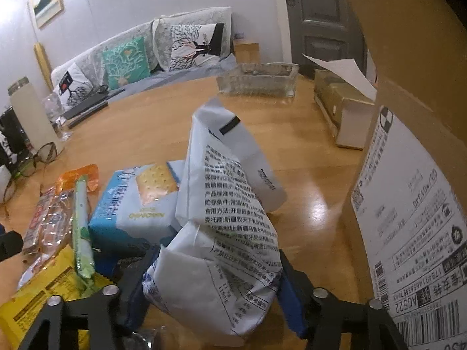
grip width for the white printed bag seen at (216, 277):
5.1 centimeters
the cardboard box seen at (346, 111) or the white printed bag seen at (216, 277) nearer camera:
The white printed bag
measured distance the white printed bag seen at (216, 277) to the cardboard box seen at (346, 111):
20.7 centimeters
